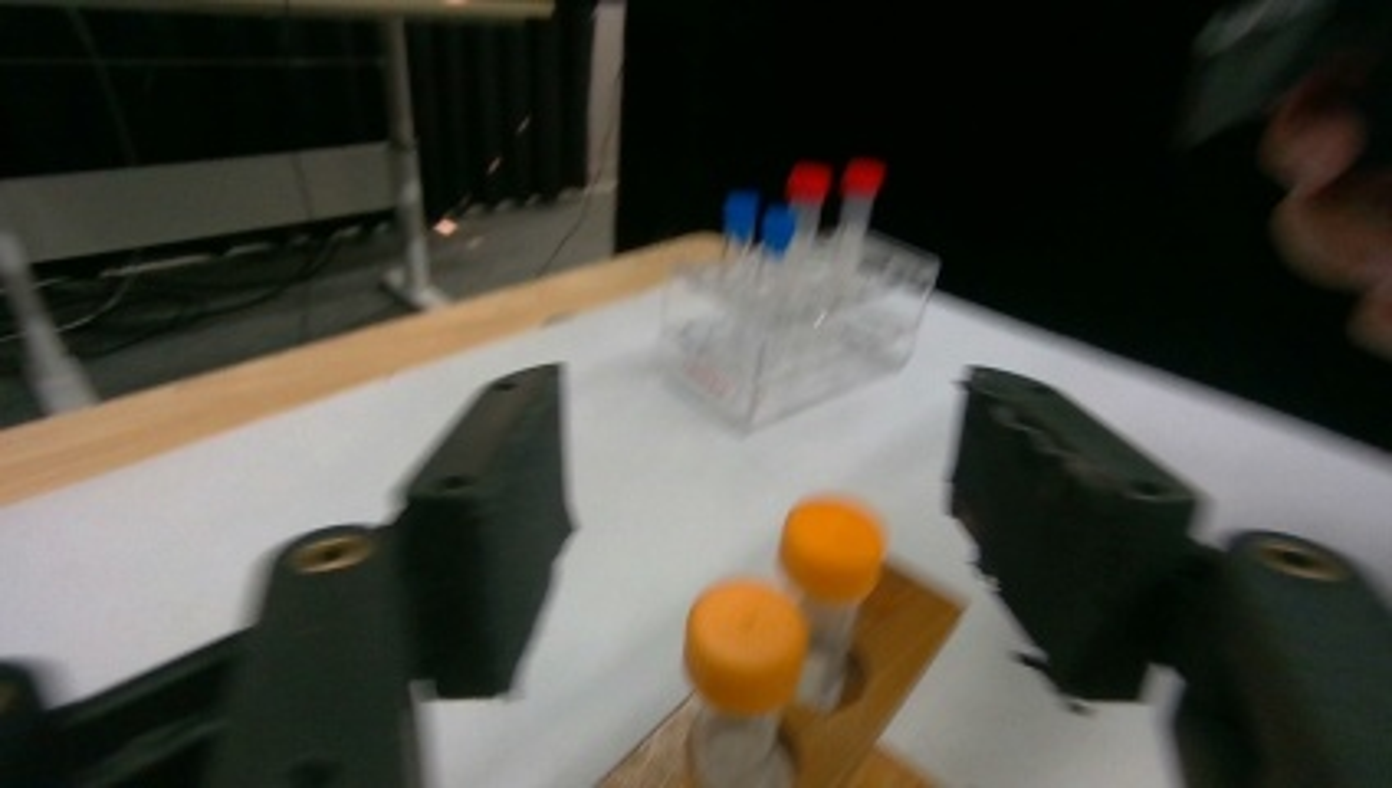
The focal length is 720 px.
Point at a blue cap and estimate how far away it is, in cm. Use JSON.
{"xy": [779, 221], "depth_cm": 35.3}
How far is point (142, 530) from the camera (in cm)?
28.7
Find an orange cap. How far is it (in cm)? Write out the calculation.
Position in the image: (746, 628)
Edges: (739, 710), (751, 579)
Size in the image = √((751 - 739)² + (710 - 579)²) = 132 px
Real size ≈ 2.2 cm
Distance = focal length × real size / size in the image = 720 × 2.2 / 132 = 12.0 cm
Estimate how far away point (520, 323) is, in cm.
52.0
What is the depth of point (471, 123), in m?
2.254
